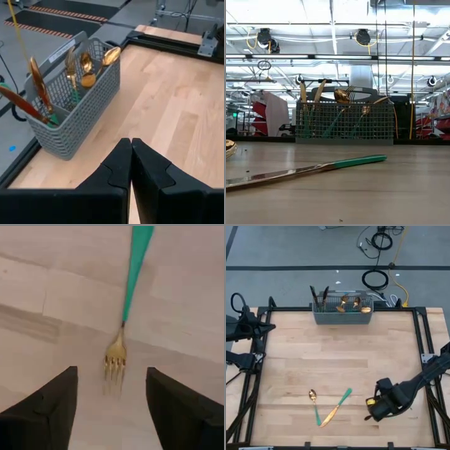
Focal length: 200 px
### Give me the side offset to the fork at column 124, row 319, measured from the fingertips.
Right 2.2 centimeters.

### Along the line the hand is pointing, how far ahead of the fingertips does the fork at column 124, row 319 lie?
~10.5 centimeters.

